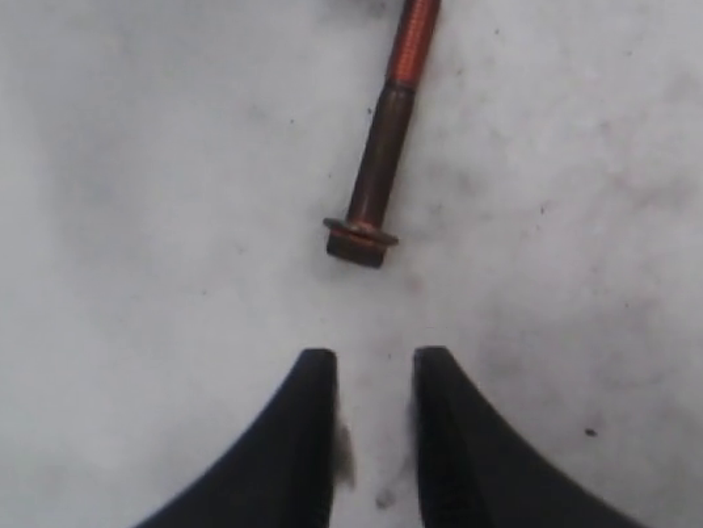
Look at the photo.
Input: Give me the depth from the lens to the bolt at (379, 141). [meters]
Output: Its depth is about 0.165 m.
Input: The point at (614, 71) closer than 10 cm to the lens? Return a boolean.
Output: False
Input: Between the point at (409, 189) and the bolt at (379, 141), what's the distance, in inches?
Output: Best guess: 0.7 in.
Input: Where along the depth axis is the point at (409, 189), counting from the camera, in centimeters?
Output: I'd say 17.6 cm.
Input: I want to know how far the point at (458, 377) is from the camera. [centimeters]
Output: Approximately 10.3 cm.
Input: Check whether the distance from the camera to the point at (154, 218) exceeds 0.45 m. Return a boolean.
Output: False
